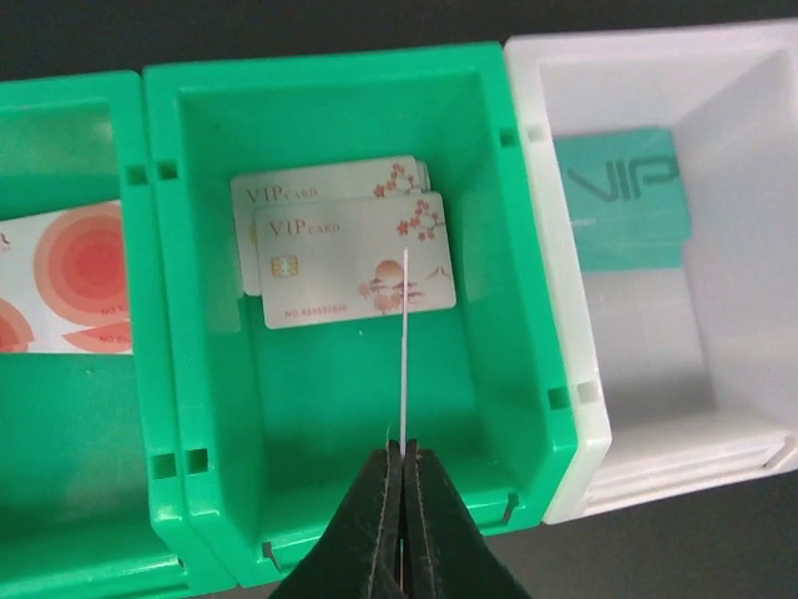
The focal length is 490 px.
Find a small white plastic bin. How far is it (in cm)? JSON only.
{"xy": [696, 340], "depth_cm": 24.5}
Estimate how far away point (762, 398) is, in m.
0.216
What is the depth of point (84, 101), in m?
0.152
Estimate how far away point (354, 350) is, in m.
0.226
